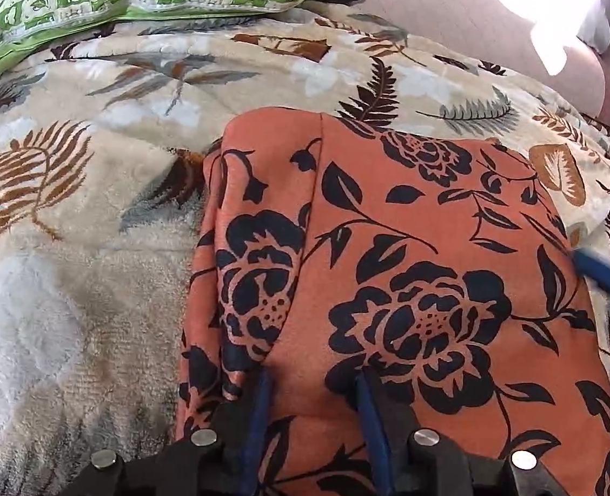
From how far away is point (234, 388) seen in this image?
10.5 cm

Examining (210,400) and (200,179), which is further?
(200,179)

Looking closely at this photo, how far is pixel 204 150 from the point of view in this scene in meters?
0.225

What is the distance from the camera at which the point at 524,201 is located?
0.605 ft

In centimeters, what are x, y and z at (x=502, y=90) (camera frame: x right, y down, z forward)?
(31.7, -27.0, 43.3)

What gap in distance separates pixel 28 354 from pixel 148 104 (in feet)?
0.729

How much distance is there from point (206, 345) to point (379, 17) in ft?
1.839

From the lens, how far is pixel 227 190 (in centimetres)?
14.2

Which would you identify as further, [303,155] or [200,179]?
[200,179]

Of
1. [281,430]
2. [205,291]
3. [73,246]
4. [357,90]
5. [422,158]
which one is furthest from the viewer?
[357,90]

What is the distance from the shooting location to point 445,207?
168 millimetres

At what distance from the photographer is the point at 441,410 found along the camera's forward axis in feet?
0.364

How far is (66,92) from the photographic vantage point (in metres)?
0.263

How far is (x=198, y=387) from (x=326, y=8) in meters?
0.548

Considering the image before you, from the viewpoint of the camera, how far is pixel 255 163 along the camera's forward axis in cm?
15.2

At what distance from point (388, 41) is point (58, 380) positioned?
0.541 metres

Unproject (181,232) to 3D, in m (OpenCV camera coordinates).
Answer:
(-0.069, -0.010, 0.179)

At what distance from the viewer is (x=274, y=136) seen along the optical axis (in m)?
0.165

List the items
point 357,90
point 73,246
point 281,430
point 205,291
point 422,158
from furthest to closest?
1. point 357,90
2. point 422,158
3. point 73,246
4. point 205,291
5. point 281,430

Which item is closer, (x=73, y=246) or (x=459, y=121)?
(x=73, y=246)

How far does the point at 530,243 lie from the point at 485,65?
504 mm

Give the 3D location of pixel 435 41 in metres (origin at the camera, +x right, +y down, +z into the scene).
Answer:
(0.221, -0.367, 0.468)

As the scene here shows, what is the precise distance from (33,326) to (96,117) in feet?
0.648
